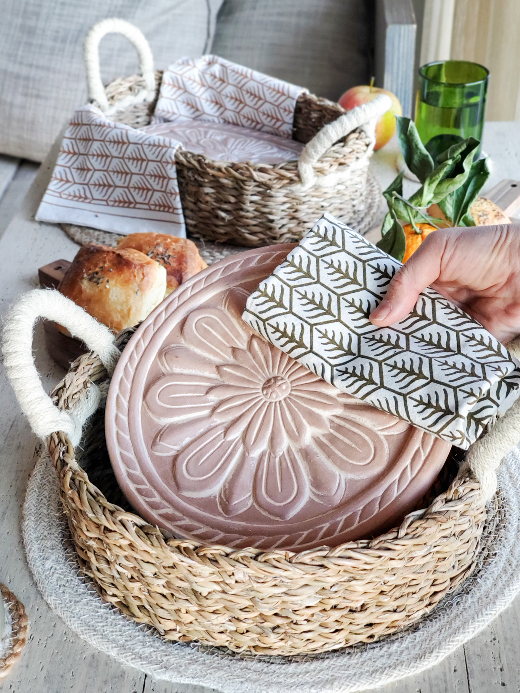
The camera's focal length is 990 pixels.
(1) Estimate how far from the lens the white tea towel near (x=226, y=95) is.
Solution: I'd say 1099 mm.
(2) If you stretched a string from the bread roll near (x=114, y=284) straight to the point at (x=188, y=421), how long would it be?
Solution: Straight line: 173 mm.
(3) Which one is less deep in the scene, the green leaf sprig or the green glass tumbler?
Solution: That would be the green leaf sprig.
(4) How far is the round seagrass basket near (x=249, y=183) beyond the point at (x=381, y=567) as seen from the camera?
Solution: 298 mm more distance.
